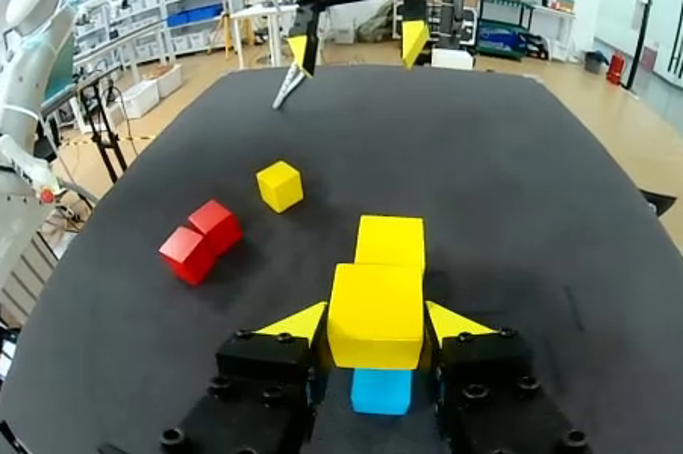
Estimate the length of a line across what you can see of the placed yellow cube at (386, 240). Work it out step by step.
True size ≈ 3.0 cm
Opposite edges: (358, 237), (424, 245)
Size in the image = √((424 - 358)² + (245 - 237)²) = 66 px
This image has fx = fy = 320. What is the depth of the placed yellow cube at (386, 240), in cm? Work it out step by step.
Depth = focal length × true size / size in the image = 320 × 3.0 / 66 = 14.5 cm
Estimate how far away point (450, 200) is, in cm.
30.1
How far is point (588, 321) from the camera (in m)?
0.194
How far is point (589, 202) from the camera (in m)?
0.304
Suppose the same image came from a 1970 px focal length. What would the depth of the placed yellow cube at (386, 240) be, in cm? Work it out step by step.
Depth = focal length × true size / size in the image = 1970 × 3.0 / 66 = 89.5 cm
